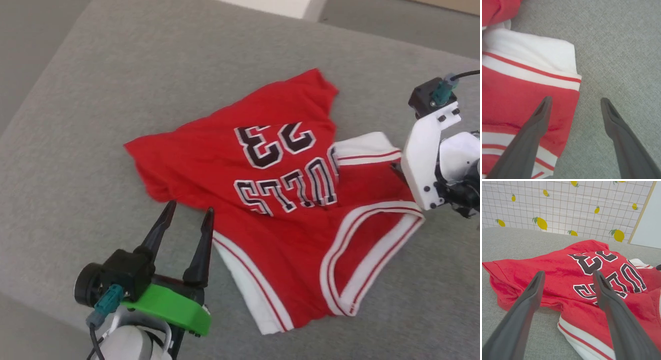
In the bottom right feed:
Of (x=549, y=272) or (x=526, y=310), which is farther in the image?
(x=549, y=272)

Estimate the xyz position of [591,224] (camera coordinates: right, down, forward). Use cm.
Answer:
(14.5, -33.3, 86.5)

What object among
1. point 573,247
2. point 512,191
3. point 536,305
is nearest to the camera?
point 536,305

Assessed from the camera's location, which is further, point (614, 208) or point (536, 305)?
point (614, 208)

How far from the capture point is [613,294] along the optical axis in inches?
3.06

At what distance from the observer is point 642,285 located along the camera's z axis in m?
0.213

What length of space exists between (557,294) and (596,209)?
30.65 inches

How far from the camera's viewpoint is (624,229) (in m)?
0.869

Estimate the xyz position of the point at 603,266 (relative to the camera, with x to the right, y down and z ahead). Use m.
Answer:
(0.058, -0.008, 0.226)

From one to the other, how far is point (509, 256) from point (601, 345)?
25.3 cm

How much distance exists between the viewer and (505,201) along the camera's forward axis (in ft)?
2.647

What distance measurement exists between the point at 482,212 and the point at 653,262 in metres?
1.143

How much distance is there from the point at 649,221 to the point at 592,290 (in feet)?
3.519

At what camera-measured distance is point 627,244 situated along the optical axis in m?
0.428

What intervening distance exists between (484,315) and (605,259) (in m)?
0.220

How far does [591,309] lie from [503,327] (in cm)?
13.6

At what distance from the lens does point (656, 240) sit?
3.565 ft

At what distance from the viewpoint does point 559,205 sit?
2.634ft

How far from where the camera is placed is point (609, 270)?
0.225 m

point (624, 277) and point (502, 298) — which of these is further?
point (624, 277)

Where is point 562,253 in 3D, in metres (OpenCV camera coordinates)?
(-0.019, -0.035, 0.248)

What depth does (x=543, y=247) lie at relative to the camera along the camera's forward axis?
1.057ft

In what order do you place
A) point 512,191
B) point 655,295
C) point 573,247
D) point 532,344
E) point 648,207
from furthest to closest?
point 648,207, point 512,191, point 573,247, point 655,295, point 532,344
